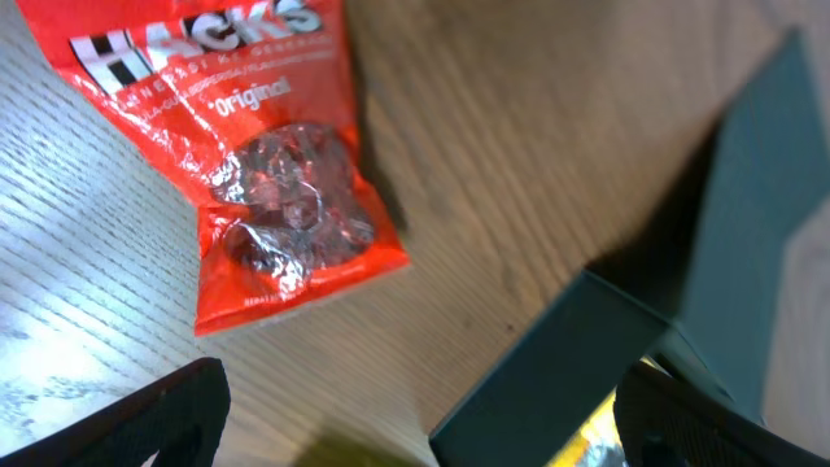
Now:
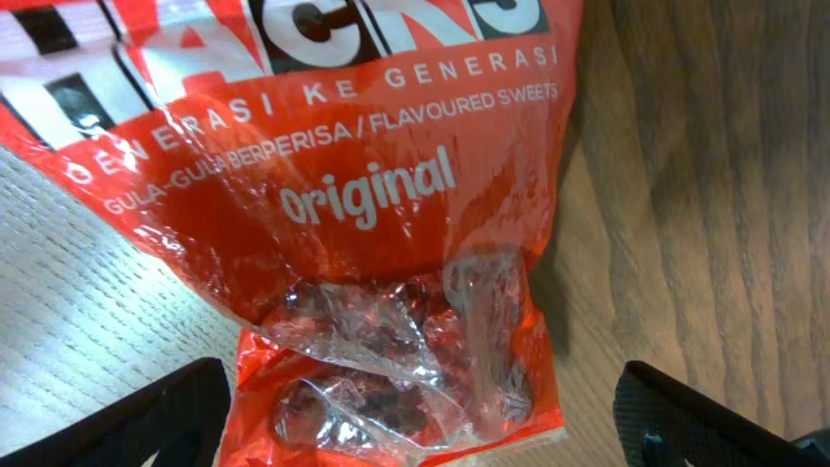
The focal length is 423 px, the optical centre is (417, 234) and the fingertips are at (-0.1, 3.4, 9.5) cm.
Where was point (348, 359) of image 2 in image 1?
[259, 184]
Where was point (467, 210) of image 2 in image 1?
[299, 101]
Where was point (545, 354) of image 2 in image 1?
[382, 213]
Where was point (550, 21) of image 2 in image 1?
[325, 25]
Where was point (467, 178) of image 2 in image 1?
[296, 88]
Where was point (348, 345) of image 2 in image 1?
[257, 174]
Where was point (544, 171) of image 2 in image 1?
[338, 88]
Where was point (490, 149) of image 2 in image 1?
[305, 77]
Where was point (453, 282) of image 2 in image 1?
[301, 137]
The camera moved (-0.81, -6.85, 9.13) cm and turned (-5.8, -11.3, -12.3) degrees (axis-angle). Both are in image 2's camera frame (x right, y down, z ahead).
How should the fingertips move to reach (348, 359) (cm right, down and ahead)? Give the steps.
In image 1: (259, 184)
Lens distortion: small
Corrected for the turn = (259, 184) rotated by (5.8, 11.3, 12.3) degrees = (364, 121)
Parallax in y = 121 - 359 = -238 px
Pixels from centre = 121 - 234 = -113 px
Depth = (focal length * move down - pixels from centre * move ahead) / parallax = (423 * (-6.85) - (-113) * 9.13) / (-238) = (-2897.55 - (-1031.69)) / (-238) = -1865.86 / (-238) = 7.8 cm
Right of the camera = (x - centre x) * depth / focal length = (348 - 417) * 7.8 / 423 = -1.3 cm
Down from the camera = (y - centre y) * depth / focal length = (359 - 234) * 7.8 / 423 = 2.3 cm
From the fingertips = (right, down, depth) - fingertips = (-1.3, 2.3, 7.8) - (-0.1, 3.4, 9.5) = (-1.2, -1.1, -1.7) cm
Is that point where the fingertips would close? maybe
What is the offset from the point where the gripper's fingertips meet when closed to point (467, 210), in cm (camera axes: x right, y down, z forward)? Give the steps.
In image 1: (299, 101)
Lens distortion: small
Corrected for the turn = (299, 101) rotated by (5.8, 11.3, 12.3) degrees = (417, 43)
Parallax in y = 43 - 210 = -167 px
Pixels from centre = 43 - 234 = -191 px
Depth = (focal length * move down - pixels from centre * move ahead) / parallax = (423 * (-6.85) - (-191) * 9.13) / (-167) = (-2897.55 - (-1743.83)) / (-167) = -1153.72 / (-167) = 6.9 cm
Right of the camera = (x - centre x) * depth / focal length = (467 - 417) * 6.9 / 423 = 0.8 cm
Down from the camera = (y - centre y) * depth / focal length = (210 - 234) * 6.9 / 423 = -0.4 cm
From the fingertips = (right, down, depth) - fingertips = (0.8, -0.4, 6.9) - (-0.1, 3.4, 9.5) = (0.9, -3.8, -2.6) cm
Is that point where the fingertips would close? no
